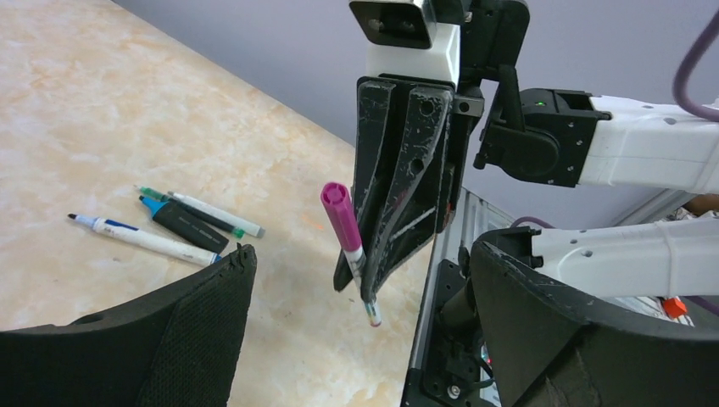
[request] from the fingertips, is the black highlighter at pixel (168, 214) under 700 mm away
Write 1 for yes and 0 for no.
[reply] 1
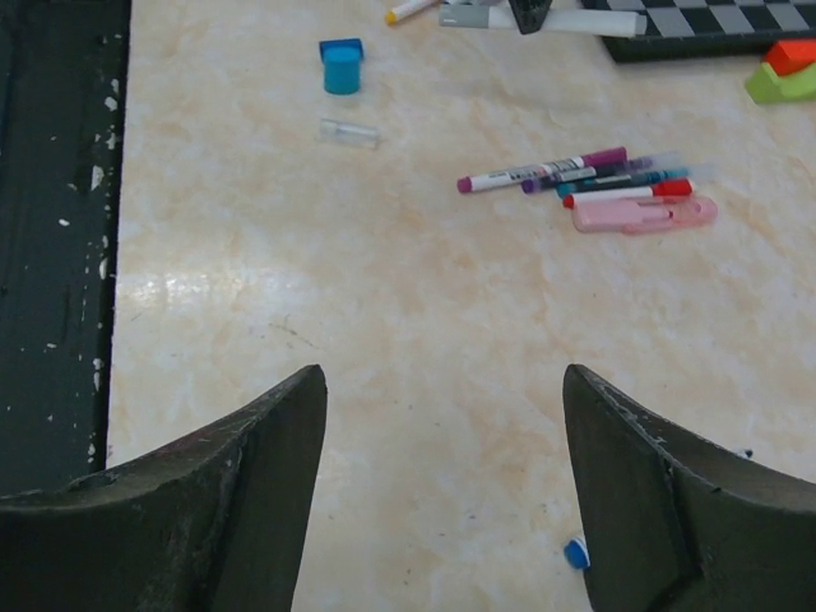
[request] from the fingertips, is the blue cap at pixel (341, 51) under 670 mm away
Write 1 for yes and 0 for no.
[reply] 1
